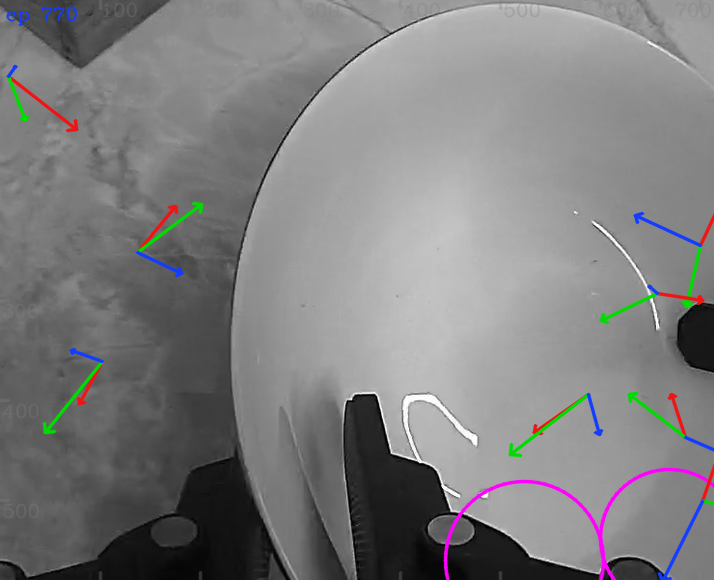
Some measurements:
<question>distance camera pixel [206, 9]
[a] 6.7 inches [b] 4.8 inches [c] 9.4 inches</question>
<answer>[a]</answer>
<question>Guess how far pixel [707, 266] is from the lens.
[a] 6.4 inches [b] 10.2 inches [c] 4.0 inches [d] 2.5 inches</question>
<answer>[a]</answer>
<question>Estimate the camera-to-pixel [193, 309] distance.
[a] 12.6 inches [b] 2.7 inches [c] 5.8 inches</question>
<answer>[c]</answer>
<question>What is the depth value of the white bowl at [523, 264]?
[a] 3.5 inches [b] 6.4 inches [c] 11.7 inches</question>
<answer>[b]</answer>
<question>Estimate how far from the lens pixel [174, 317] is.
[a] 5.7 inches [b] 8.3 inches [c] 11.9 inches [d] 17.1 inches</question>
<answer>[a]</answer>
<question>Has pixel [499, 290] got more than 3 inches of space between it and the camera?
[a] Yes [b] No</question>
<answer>[a]</answer>
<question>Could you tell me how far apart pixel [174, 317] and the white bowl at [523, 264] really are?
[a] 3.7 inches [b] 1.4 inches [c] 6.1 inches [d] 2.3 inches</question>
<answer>[a]</answer>
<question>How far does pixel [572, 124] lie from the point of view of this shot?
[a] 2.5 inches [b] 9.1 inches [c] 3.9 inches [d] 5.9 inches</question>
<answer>[d]</answer>
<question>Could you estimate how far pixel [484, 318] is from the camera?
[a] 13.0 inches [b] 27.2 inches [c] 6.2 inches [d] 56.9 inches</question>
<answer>[c]</answer>
